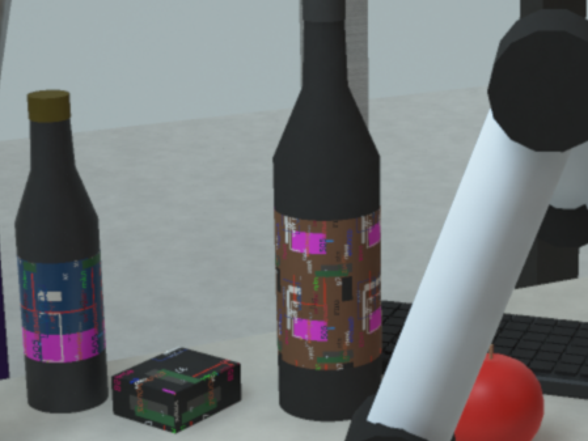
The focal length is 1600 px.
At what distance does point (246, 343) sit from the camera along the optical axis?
4.262ft

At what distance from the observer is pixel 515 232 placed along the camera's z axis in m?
0.79

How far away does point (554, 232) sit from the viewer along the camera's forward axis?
36.13 inches

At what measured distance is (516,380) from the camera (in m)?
1.05

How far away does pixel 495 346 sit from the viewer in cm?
123.6

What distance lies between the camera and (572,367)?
1.19 meters

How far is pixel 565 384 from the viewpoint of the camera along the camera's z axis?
1.17 metres

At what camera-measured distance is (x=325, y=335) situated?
1.12 meters
